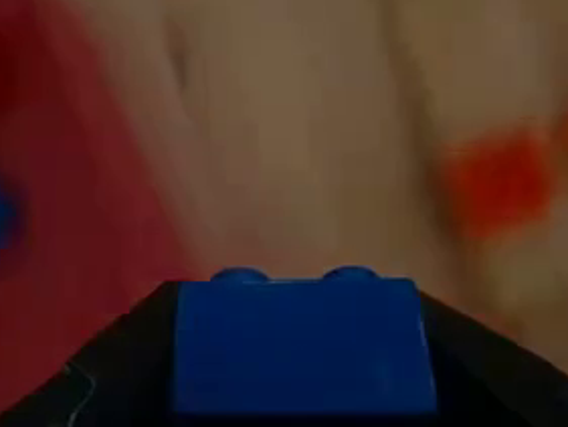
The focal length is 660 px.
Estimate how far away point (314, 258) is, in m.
0.27
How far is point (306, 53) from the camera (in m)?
0.27
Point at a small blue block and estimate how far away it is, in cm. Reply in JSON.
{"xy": [302, 379], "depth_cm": 7.5}
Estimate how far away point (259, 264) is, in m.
0.27
